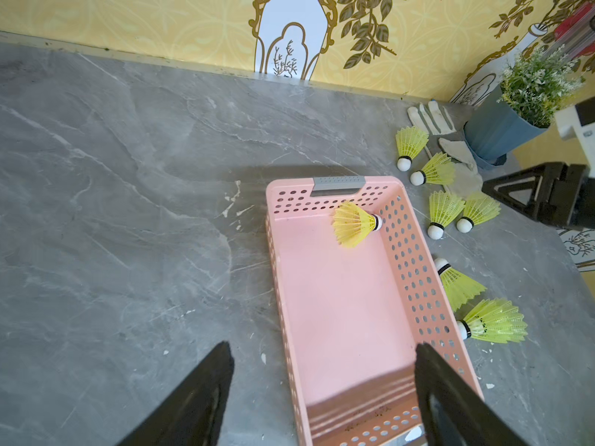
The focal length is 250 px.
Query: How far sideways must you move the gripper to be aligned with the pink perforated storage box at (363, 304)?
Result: 6.5 cm to the right
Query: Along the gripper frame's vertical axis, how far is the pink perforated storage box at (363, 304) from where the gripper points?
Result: 18.7 cm down
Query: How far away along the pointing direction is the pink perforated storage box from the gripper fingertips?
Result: around 21.1 cm
